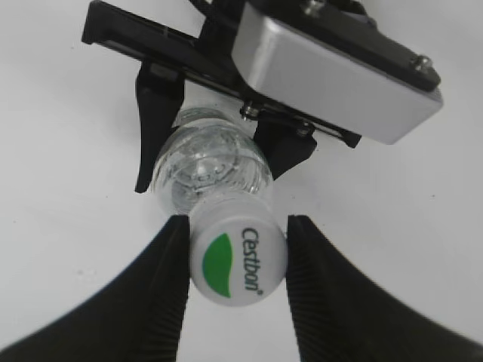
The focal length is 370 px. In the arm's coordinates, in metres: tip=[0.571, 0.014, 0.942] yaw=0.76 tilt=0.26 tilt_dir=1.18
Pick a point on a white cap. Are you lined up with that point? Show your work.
White cap: pixel (236, 257)
Where the gripper would land: (239, 244)
Error right in the image ≈ -0.004 m
Error up in the image ≈ 0.002 m
Image right, in the arm's axes = (cos(yaw), sin(yaw)) = (cos(0.76), sin(0.76)) = (0.725, 0.689)
Image up, in the arm's axes = (-sin(yaw), cos(yaw)) = (-0.689, 0.725)
Move = error right * image right + error up * image up = -0.004 * (0.725, 0.689) + 0.002 * (-0.689, 0.725) = (-0.004, -0.001) m
Goal = tip + move = (0.571, 0.014) + (-0.004, -0.001) = (0.567, 0.013) m
Distance to move = sqrt((-0.004)^2 + (-0.001)^2) = 0.004 m
Lined up (within 0.02 m)? 0.004 < 0.02, so yes
